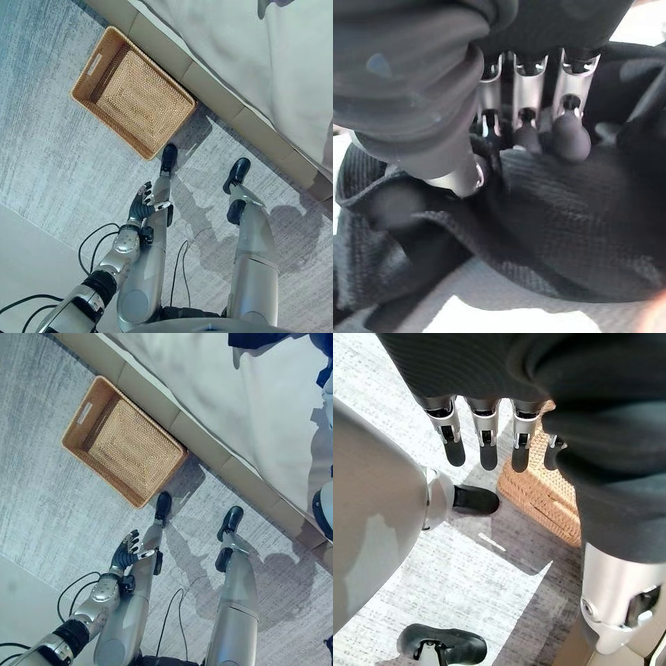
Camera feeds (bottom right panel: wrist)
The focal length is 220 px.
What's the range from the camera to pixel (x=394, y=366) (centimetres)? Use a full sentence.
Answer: Pixel (x=394, y=366) appears at a camera distance of 56.1 centimetres.
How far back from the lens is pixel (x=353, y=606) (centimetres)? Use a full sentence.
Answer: The distance from the camera to pixel (x=353, y=606) is 13.8 centimetres.
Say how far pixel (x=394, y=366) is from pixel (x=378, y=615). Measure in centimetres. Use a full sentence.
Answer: The straight-line distance between pixel (x=394, y=366) and pixel (x=378, y=615) is 60.3 centimetres.
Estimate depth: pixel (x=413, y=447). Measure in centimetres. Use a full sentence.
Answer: Relative to the camera, pixel (x=413, y=447) sits at a depth of 53.9 centimetres.
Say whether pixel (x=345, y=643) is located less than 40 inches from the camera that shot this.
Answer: yes
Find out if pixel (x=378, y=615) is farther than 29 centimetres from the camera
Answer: yes
